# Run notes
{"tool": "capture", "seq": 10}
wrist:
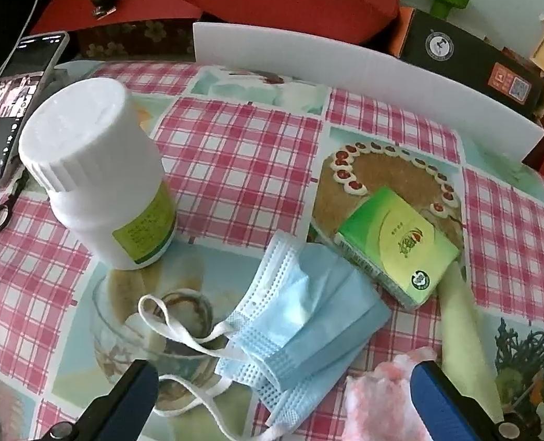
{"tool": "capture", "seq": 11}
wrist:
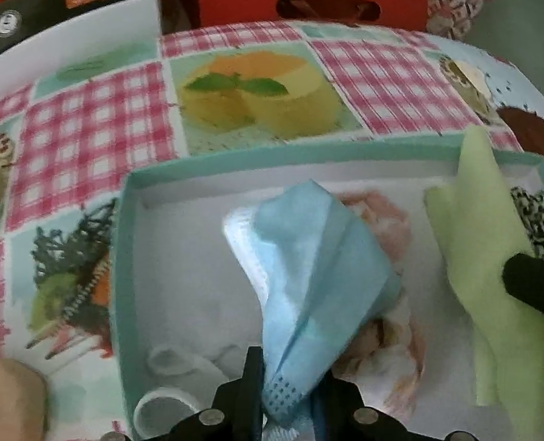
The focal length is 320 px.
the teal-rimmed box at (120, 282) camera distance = 11.3 centimeters
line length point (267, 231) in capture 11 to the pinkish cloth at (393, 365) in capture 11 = 6.8 centimeters
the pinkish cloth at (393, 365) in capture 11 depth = 10.4 centimeters
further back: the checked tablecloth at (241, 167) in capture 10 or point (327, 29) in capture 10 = Point (327, 29) in capture 10
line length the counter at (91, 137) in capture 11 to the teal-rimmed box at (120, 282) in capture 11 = 12.3 centimeters
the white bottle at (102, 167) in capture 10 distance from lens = 10.3 centimeters
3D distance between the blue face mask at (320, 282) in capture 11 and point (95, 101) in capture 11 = 21.1 centimeters
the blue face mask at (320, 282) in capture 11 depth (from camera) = 9.5 centimeters
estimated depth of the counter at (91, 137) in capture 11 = 18.4 centimeters
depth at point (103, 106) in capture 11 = 19.8 centimeters
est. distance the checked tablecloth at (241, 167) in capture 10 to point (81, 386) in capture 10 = 17.0 centimeters
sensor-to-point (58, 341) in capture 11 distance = 12.2 centimeters
